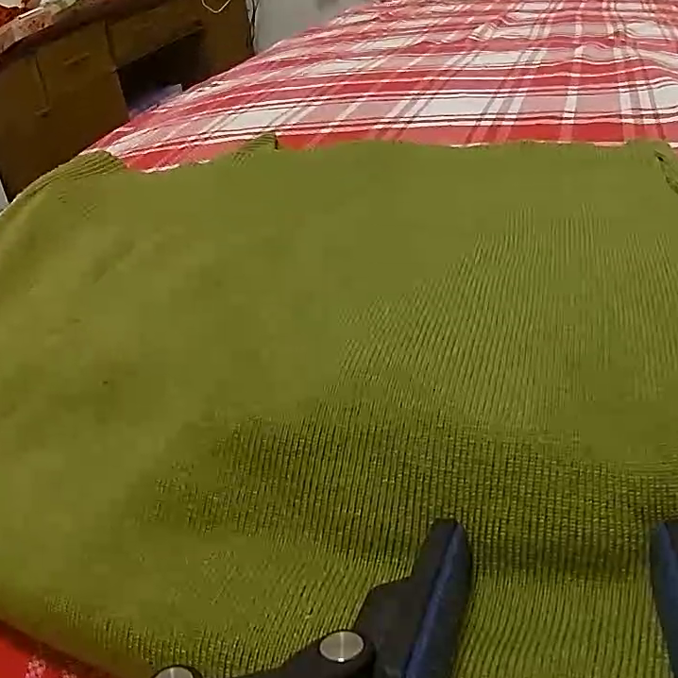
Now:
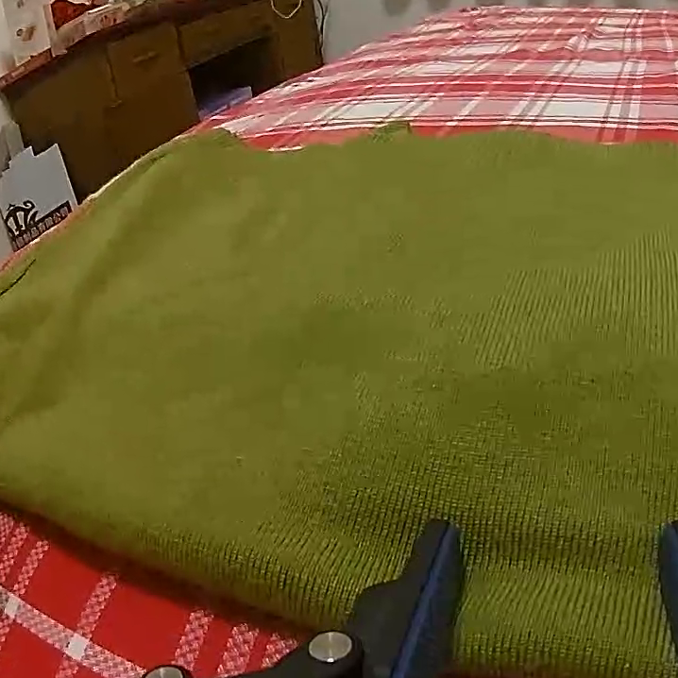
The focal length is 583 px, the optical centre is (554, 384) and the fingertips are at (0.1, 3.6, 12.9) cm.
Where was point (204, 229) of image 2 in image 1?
[81, 264]
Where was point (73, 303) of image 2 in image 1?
out of view
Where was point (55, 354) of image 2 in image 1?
out of view
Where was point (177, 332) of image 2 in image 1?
[61, 379]
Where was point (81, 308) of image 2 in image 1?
out of view
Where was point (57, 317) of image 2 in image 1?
out of view
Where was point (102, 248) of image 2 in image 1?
out of view
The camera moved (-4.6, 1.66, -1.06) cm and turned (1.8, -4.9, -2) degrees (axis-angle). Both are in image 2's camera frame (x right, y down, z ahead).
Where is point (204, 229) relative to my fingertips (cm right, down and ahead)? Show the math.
Same point in image 1: (81, 264)
Lens distortion: too large to triangulate
Depth ≈ 23.4 cm
Right of the camera ≈ -16.7 cm
Down from the camera ≈ -7.4 cm
Offset = (right, down, depth) - fingertips = (-16.7, -7.4, 23.4) - (0.1, 3.6, 12.9) = (-16.8, -11.0, 10.5) cm
Is that point where the fingertips would close? no
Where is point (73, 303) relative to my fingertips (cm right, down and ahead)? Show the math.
Same point in image 1: out of view, so can't triangulate
Depth ≈ 17.8 cm
Right of the camera ≈ -20.0 cm
Down from the camera ≈ -3.4 cm
Offset = (right, down, depth) - fingertips = (-20.0, -3.4, 17.8) - (0.1, 3.6, 12.9) = (-20.1, -7.0, 4.9) cm
Is that point where the fingertips would close? no
